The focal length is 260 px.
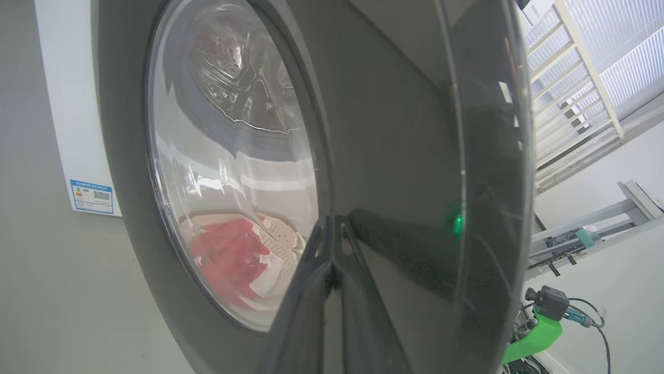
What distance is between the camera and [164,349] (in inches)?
20.36

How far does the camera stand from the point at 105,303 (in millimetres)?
510

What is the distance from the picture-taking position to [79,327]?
0.464 meters

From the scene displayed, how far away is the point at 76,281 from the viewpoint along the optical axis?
1.658 feet

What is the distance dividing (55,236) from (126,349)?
297mm

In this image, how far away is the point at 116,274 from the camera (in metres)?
0.555

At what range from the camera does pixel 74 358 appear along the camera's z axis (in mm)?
432

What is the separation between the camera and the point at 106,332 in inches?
18.93

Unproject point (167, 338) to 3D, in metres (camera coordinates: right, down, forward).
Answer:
(-0.352, 0.340, 0.530)

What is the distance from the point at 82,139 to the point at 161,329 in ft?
1.373

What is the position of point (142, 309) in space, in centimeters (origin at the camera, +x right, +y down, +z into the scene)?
(-41.2, 28.3, 53.9)

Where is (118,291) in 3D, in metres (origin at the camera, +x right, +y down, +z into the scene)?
(-0.466, 0.242, 0.537)

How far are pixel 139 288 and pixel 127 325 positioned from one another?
0.080 metres

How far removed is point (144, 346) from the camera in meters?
0.503

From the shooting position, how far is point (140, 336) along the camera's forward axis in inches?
20.08
